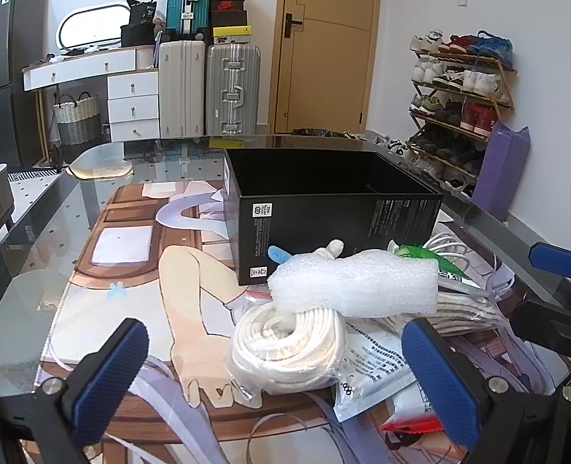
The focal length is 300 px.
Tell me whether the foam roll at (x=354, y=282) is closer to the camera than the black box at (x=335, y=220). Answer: yes
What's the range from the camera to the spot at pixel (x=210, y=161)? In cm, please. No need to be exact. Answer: Depth: 49 centimetres.
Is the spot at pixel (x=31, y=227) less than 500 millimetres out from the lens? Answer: yes
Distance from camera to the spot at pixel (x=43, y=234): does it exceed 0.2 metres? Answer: yes
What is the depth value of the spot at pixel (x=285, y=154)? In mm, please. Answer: 310 millimetres from the camera.
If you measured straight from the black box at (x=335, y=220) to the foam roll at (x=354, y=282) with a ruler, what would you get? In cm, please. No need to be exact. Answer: My estimate is 7 centimetres.
